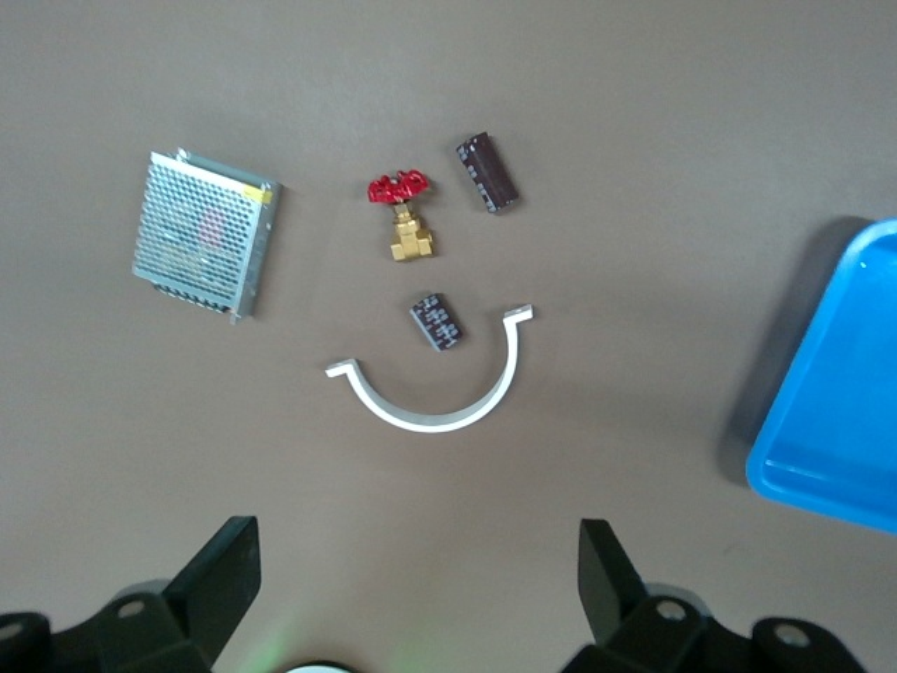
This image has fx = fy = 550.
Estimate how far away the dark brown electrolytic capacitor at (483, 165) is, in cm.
44.1
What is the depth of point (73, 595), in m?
0.637
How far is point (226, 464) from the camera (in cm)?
57.4
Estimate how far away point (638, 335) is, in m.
0.501
